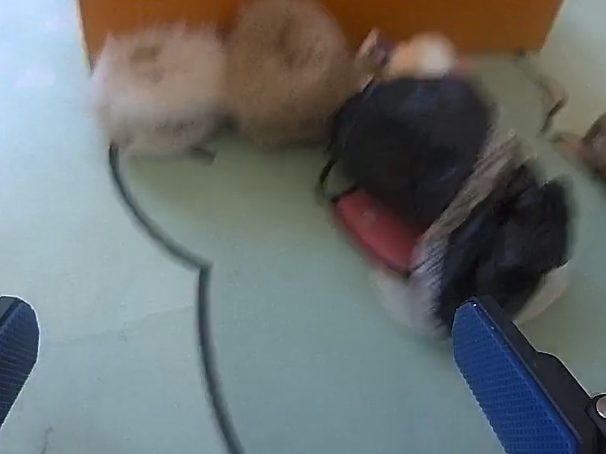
If the image were flipped top to bottom before planning, on which side, right or left, would the white fluffy scrunchie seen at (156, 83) appear?
A: left
B: right
A: left
Which vertical rule-of-thirds line is the white fluffy scrunchie farther from: right or left?
A: right
B: left
A: right
